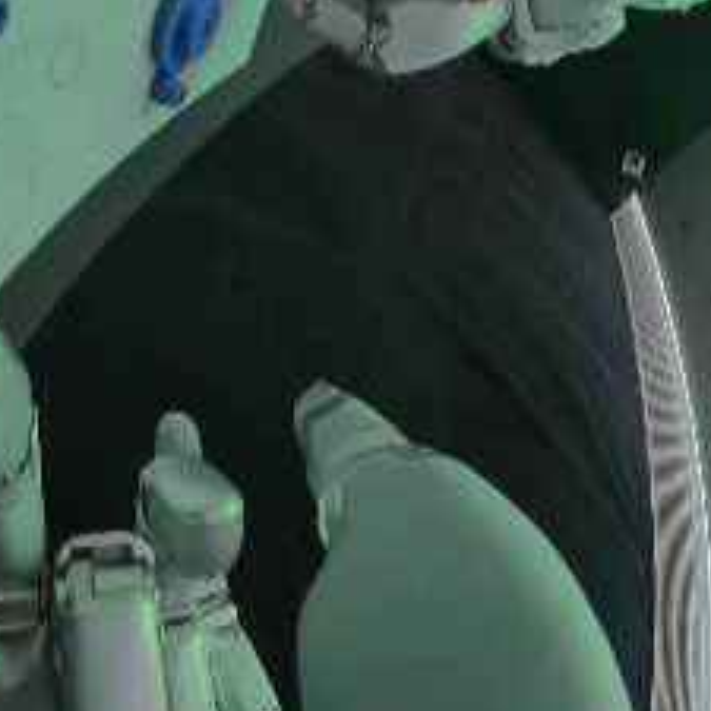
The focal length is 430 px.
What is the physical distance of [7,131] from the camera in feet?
0.484

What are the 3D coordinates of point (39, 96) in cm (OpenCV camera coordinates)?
(-14.0, -10.9, 15.8)

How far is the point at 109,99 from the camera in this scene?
21.7 centimetres

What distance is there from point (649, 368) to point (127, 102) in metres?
2.641

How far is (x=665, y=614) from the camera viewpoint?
1478mm

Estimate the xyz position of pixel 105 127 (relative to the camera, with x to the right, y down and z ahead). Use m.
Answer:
(-0.147, -0.123, 0.230)

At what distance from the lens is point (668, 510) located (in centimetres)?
172.9

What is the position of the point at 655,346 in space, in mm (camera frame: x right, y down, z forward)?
(1742, -141, 2199)

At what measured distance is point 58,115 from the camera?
179 mm

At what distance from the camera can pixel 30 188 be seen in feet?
0.601

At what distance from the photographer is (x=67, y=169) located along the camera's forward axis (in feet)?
0.695

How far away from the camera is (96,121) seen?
8.55 inches

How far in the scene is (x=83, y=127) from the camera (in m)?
0.207
